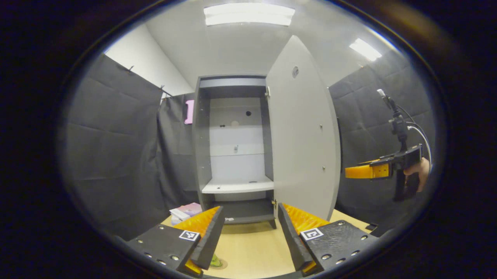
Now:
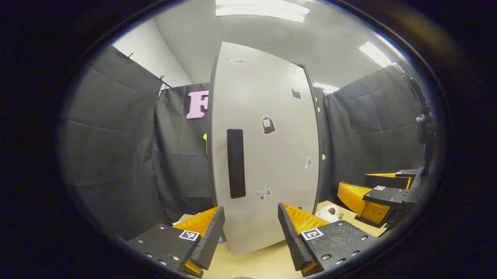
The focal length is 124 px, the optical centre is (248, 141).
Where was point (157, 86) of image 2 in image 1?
[158, 95]
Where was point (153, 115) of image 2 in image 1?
[156, 121]
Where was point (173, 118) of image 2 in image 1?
[174, 124]
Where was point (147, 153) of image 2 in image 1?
[151, 154]
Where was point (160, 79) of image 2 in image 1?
[160, 88]
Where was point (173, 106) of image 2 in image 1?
[173, 113]
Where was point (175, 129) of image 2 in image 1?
[175, 133]
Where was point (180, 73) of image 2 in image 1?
[181, 82]
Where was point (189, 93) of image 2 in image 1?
[186, 102]
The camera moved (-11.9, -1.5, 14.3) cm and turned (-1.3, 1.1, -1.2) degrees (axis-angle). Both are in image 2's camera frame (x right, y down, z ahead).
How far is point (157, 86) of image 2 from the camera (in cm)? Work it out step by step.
Match in image 1: (158, 95)
Lens distortion: too large to triangulate
Depth by eye ~ 87.9 cm
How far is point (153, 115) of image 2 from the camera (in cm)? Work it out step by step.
Match in image 1: (156, 121)
Lens distortion: too large to triangulate
Depth by eye ~ 84.8 cm
